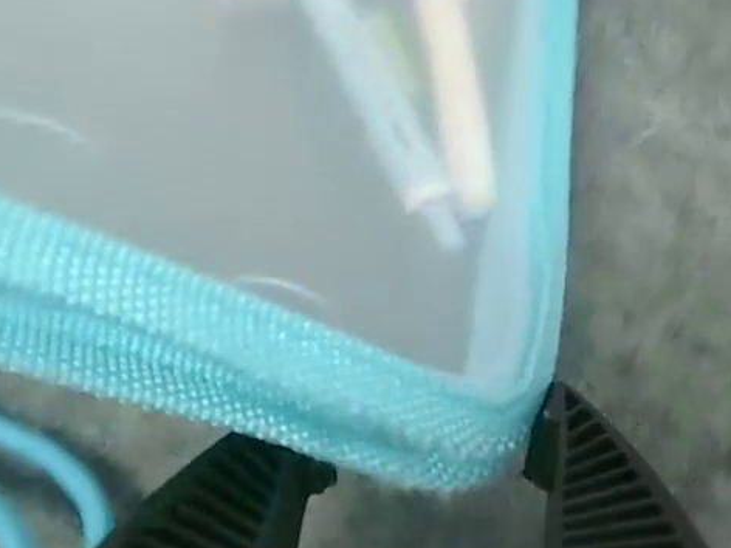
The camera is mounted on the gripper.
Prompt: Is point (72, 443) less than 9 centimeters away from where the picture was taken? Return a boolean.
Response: false

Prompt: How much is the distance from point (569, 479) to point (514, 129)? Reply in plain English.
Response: Going straight from point (569, 479) to point (514, 129) covers 10.3 centimeters.

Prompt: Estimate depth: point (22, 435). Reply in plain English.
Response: Looking through the camera, point (22, 435) is about 16.6 centimeters away.

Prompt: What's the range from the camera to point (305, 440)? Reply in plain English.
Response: Looking through the camera, point (305, 440) is about 10.6 centimeters away.

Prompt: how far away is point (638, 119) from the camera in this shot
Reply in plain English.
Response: The depth of point (638, 119) is 21.4 centimeters.

